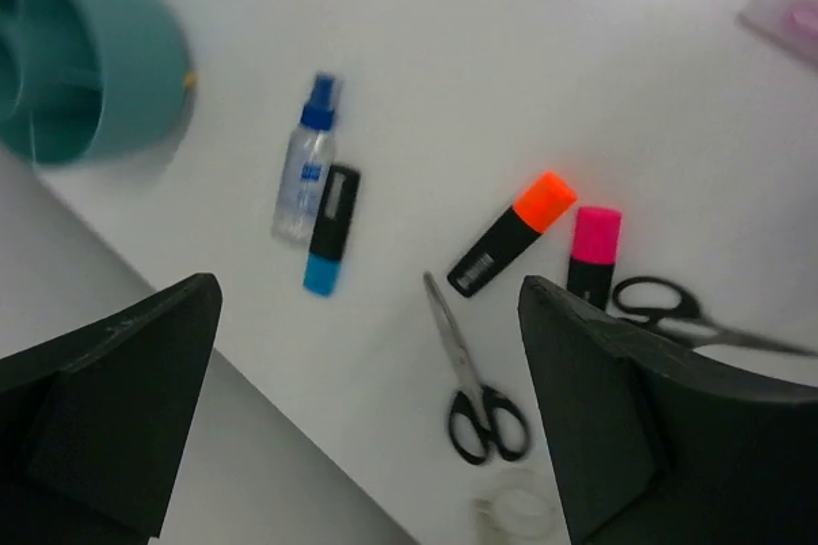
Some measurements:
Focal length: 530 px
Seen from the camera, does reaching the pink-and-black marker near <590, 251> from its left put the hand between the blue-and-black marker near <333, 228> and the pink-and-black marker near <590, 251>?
Yes.
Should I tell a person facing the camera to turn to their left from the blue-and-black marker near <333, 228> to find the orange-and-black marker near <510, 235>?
Yes.
